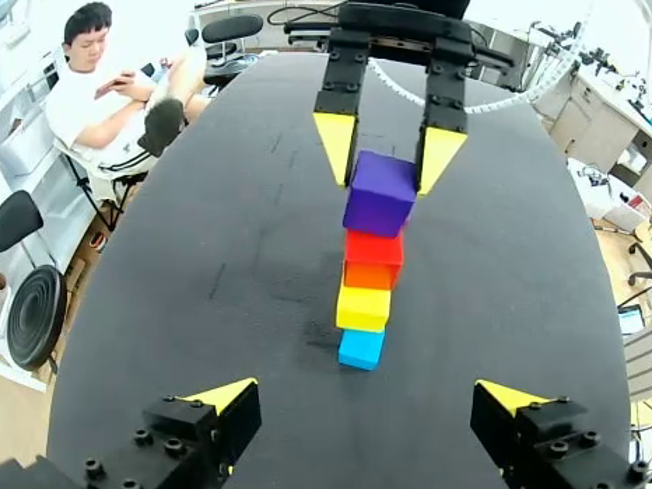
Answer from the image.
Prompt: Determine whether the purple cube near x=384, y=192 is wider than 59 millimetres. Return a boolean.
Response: false

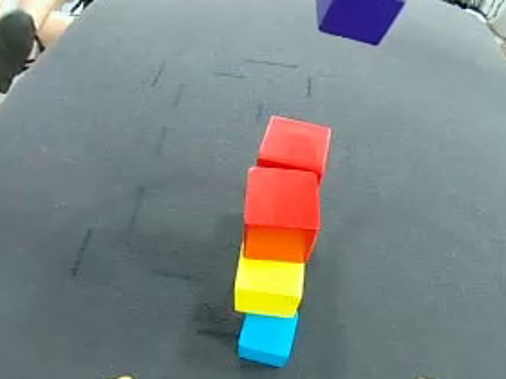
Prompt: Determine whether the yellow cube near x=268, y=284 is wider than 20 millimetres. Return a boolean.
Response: true

